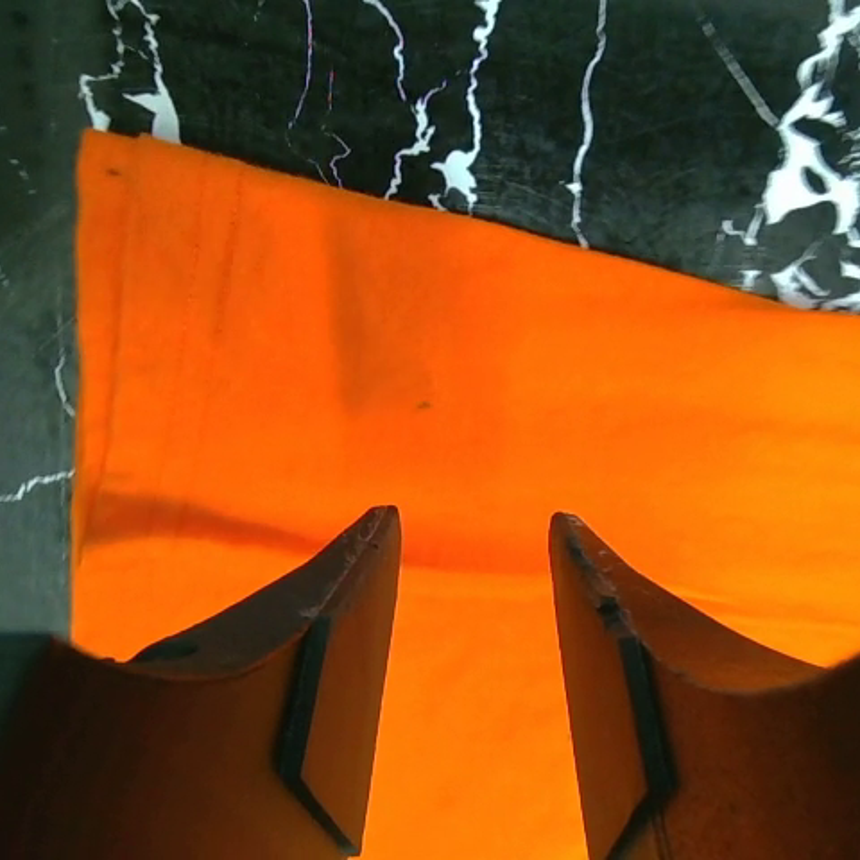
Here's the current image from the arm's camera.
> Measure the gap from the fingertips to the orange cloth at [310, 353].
6.0 centimetres
